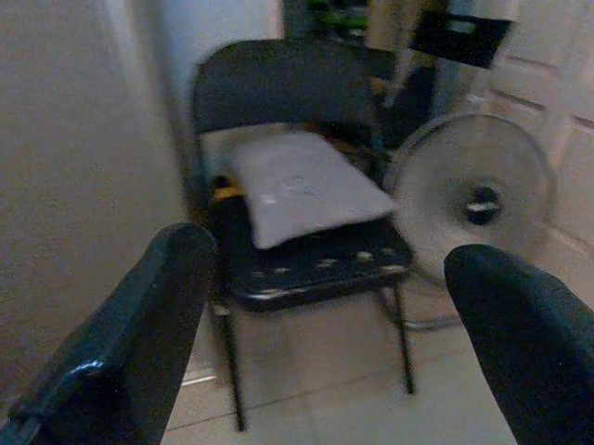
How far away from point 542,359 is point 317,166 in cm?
73.6

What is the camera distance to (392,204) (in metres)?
0.753

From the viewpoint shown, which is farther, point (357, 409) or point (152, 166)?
point (357, 409)

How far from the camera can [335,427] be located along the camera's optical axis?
2.676 feet

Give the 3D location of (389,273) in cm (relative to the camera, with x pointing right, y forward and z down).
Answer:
(16.4, 70.5, 9.4)

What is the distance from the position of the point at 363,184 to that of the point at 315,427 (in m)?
0.526

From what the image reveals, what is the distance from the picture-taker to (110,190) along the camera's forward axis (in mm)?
622

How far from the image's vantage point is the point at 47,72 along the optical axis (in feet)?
1.679

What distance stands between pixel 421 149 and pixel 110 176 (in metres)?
0.660

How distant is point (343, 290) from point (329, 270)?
4.6 cm

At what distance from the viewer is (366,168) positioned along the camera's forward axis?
2.955ft

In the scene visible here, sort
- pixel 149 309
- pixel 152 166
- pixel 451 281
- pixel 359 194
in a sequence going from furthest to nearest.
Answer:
pixel 359 194, pixel 152 166, pixel 451 281, pixel 149 309

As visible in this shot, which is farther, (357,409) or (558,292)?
(357,409)

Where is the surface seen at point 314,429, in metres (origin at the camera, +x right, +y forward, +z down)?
(0.030, 0.814, 0.443)

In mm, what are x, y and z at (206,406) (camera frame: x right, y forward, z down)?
(-209, 857, 415)

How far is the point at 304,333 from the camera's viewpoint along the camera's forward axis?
3.284 ft

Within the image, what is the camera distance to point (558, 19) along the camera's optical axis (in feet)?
3.260

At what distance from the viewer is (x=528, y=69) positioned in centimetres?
110.0

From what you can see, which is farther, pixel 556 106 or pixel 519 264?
pixel 556 106

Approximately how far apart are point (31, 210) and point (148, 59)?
0.313 metres

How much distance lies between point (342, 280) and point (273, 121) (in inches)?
14.62

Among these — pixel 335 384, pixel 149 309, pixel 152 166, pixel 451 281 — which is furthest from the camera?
pixel 335 384

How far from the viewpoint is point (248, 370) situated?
36.31 inches
